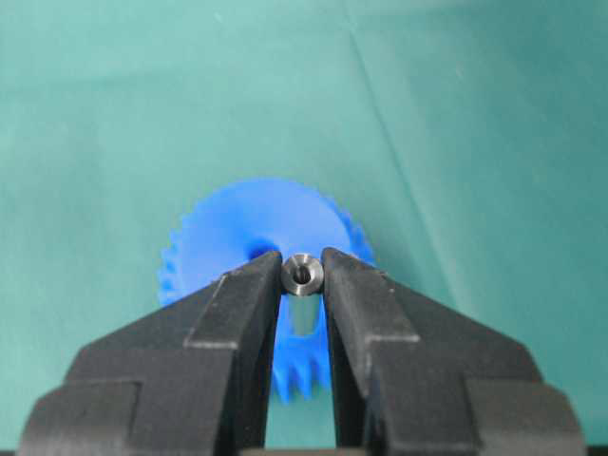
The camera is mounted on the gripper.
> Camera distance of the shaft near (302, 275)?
15.6 centimeters
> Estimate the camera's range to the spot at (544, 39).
33.2 centimeters
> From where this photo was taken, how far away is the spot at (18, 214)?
30.6 centimeters
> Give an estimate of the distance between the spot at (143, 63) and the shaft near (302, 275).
22.8 centimeters
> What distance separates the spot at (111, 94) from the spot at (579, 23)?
25.6 centimeters
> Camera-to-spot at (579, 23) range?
33.5 centimeters
